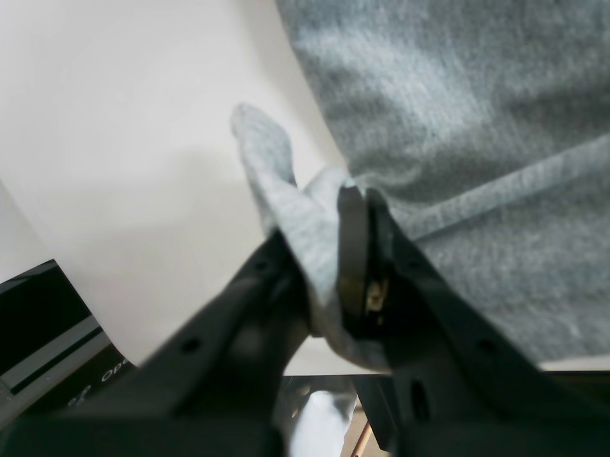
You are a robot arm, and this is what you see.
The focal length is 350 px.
depth to the spot at (324,152) (cm): 18
lens-to-spot at (370,84) distance (cm): 15
depth reading for the spot at (530,23) (cm): 12
lens-to-spot at (582,88) distance (cm): 12
